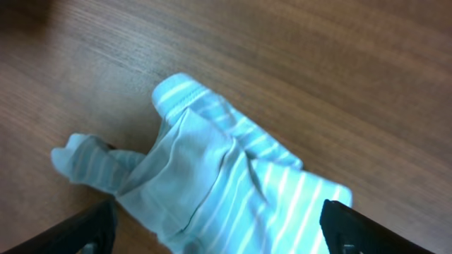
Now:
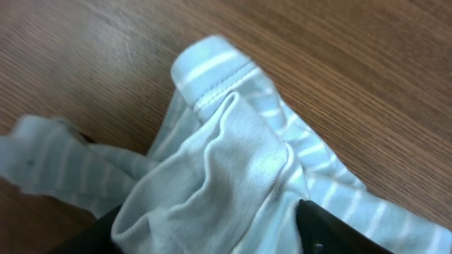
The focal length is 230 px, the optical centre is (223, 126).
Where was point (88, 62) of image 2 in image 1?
[109, 94]
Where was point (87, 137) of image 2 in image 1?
[110, 145]
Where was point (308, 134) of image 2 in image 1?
[252, 130]
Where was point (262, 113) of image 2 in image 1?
[214, 119]
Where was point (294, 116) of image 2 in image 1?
[244, 118]
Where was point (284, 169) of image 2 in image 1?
[230, 151]
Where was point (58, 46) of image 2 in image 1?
[90, 86]
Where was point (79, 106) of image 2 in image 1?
[104, 125]
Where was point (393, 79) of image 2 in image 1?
[328, 83]
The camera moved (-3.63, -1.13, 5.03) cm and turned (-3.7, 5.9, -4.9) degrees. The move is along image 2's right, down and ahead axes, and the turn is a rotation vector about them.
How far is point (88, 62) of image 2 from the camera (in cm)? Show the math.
In image 1: (109, 94)
Lens distortion: small
With the camera's turn undone = (109, 94) rotated by (3.7, -5.9, 4.9) degrees = (80, 65)
Disparity in x = 80 - 88 = -8 px, too small to triangulate
Estimated depth ≈ 14.1 cm
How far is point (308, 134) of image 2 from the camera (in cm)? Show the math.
In image 1: (252, 130)
Lens distortion: small
With the camera's turn undone = (252, 130) rotated by (3.7, -5.9, 4.9) degrees = (228, 117)
Disparity in x = 228 - 308 = -80 px
Pixels from centre = 228 - 223 = 5 px
Depth = (focal length × move right - pixels from centre × move ahead) / disparity = (230 × (-3.63) - 5 × 5.03) / (-80) = (-834.9 - 25.15) / (-80) = -860.05 / (-80) = 10.8 cm
